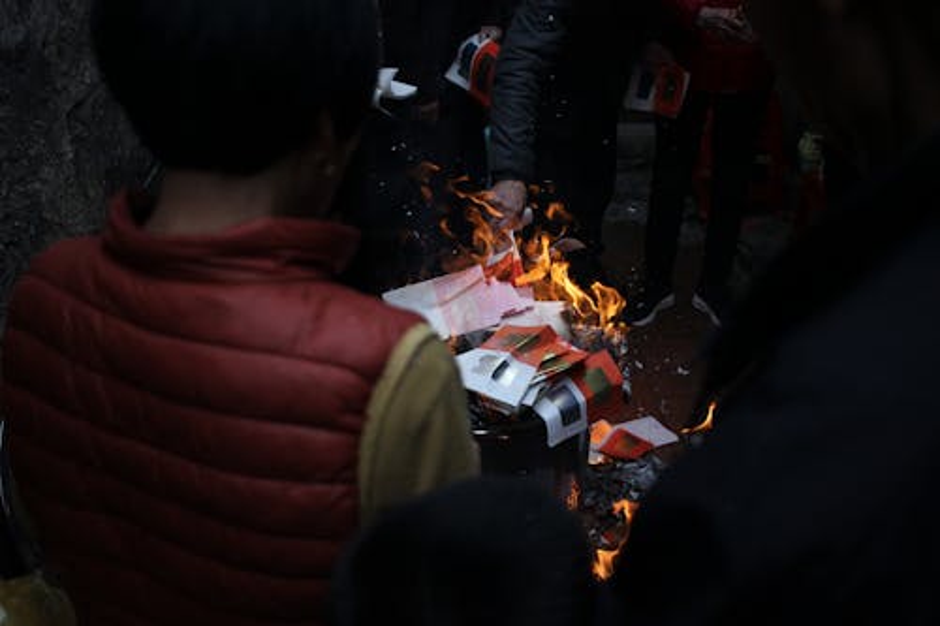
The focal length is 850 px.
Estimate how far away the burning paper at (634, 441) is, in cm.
359.0
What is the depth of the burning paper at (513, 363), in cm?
239.8
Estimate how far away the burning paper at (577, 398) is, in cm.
241.8
